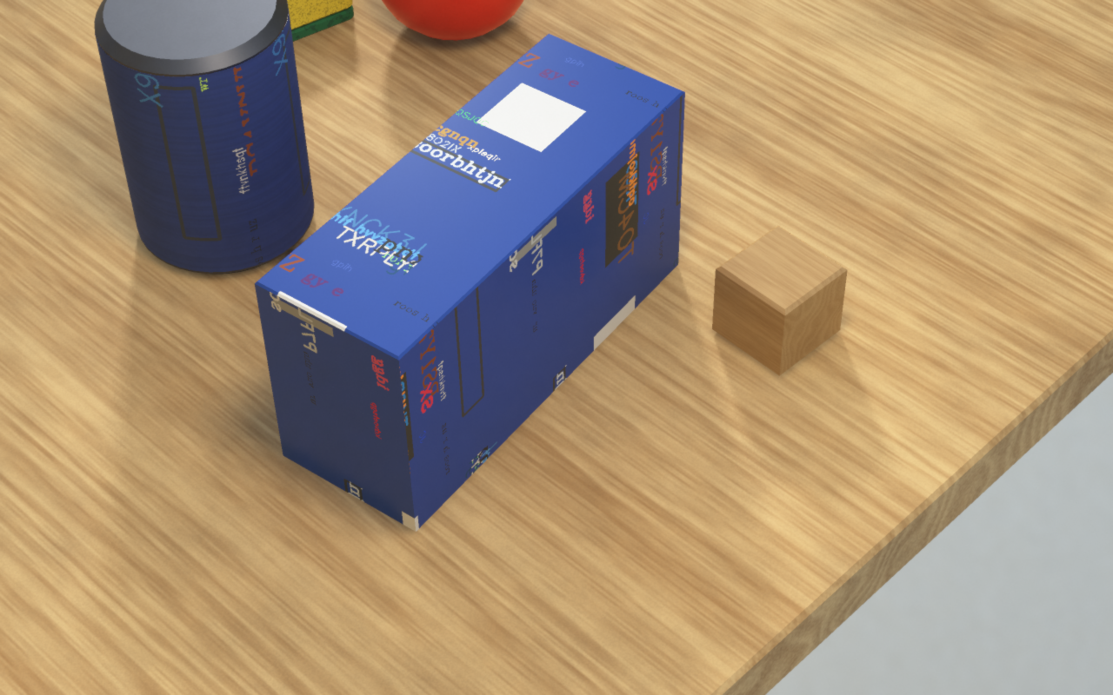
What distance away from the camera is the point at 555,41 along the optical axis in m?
0.794

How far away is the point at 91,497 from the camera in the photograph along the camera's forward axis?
754 millimetres

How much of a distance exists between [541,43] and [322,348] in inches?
6.58

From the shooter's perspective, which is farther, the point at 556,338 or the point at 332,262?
the point at 556,338

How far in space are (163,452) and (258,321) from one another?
7.5 centimetres

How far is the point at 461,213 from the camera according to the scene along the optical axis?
72.5 centimetres

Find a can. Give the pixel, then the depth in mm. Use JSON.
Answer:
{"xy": [209, 128], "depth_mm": 777}

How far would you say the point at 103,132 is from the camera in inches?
35.49

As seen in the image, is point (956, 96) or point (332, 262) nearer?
point (332, 262)

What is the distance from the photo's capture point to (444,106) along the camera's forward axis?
91.1cm

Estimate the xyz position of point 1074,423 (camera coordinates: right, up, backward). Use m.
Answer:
(0.464, -0.068, -1.832)

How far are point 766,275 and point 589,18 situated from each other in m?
0.225

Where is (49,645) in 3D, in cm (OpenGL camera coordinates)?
(-17.6, -10.3, -70.7)

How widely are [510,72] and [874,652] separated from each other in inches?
38.89

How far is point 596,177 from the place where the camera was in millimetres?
740

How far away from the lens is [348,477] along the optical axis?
74.5 centimetres

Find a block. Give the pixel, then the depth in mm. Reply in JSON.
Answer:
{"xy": [778, 300], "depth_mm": 771}

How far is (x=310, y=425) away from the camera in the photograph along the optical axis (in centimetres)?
73.9

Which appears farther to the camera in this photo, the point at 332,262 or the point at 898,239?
the point at 898,239
